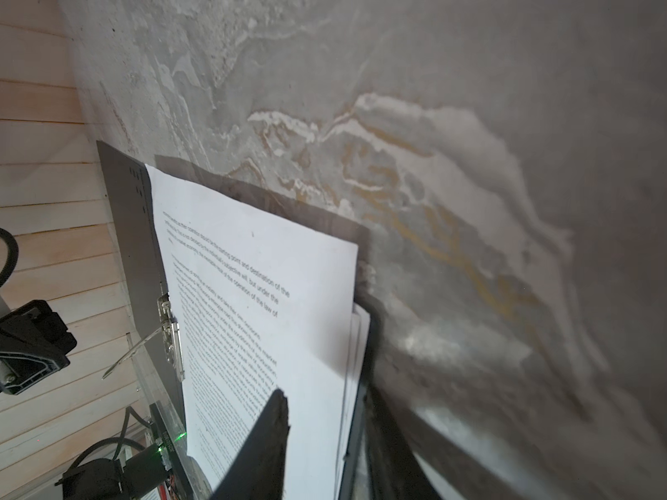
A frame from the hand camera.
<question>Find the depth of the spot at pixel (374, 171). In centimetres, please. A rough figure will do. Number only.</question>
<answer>8</answer>
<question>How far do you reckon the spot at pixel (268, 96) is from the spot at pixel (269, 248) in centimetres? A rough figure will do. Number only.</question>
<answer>6</answer>
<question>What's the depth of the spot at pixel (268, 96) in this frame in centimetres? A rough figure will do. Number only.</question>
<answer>10</answer>
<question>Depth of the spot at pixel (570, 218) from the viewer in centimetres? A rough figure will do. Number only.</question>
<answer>5</answer>
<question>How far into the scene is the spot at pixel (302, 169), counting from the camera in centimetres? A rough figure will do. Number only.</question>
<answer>10</answer>
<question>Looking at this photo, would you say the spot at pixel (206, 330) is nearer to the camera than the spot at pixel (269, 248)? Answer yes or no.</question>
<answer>No.</answer>
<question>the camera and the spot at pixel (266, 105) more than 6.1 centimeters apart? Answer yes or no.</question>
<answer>Yes.</answer>
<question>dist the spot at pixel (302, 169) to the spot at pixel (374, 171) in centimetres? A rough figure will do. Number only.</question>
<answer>3</answer>
